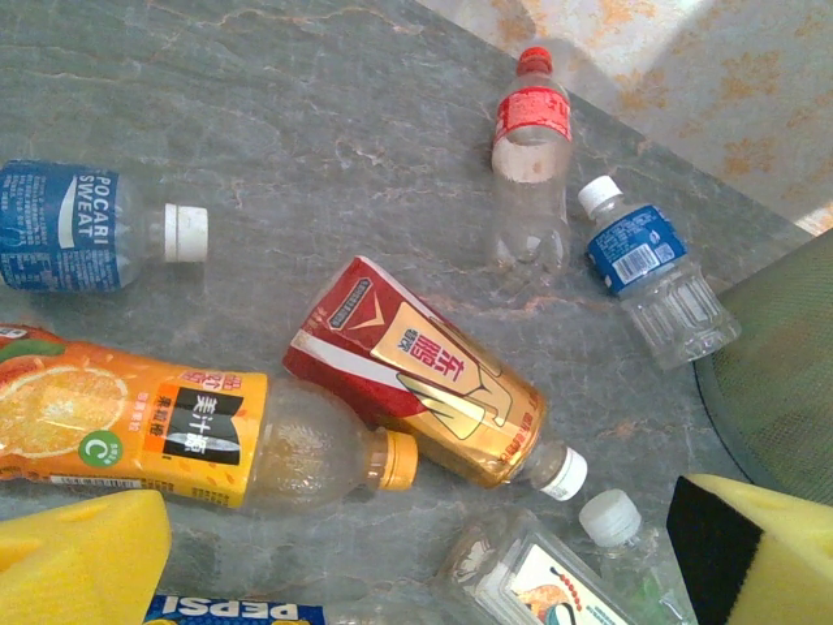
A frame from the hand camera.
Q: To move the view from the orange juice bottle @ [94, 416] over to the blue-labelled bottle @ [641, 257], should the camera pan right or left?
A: right
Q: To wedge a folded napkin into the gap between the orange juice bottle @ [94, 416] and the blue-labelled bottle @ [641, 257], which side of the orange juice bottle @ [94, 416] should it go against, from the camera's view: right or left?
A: right
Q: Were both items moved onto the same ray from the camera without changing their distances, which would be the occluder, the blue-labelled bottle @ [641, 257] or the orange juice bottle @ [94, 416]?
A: the orange juice bottle
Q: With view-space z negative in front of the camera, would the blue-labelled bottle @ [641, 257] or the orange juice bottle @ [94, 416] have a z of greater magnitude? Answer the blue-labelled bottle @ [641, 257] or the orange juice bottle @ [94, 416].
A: the blue-labelled bottle
